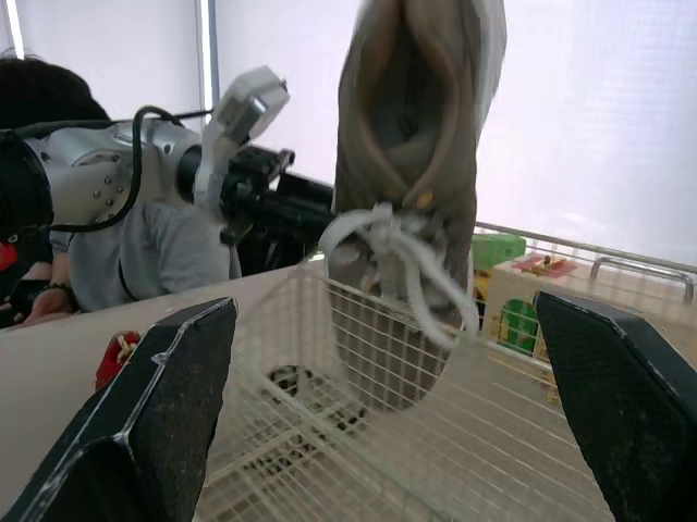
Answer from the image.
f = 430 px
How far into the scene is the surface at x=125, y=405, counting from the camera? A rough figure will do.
0.06 meters
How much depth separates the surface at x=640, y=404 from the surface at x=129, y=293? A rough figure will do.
0.85 meters
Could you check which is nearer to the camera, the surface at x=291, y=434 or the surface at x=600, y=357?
The surface at x=600, y=357
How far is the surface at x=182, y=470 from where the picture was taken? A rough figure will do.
0.07 meters
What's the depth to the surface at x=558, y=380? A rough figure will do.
0.09 meters
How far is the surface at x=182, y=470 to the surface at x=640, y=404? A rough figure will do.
0.07 meters
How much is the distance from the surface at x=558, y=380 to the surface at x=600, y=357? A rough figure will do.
0.02 meters
